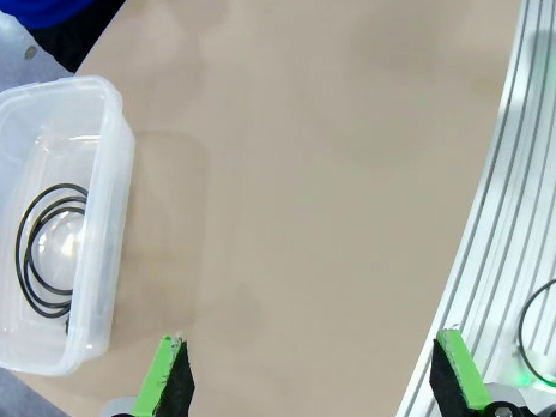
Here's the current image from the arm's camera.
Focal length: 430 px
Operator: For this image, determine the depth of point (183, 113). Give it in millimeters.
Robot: Close to 564 millimeters.
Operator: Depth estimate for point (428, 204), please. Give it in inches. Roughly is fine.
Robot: Its depth is about 19 inches.
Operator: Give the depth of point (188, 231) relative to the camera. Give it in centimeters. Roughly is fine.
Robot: Somewhere near 52 centimeters.
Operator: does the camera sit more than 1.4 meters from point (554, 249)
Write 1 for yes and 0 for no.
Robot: 0
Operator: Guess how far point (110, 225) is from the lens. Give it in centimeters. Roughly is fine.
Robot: Approximately 47 centimeters.
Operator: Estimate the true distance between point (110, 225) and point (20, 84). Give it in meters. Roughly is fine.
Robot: About 1.78 meters apart.
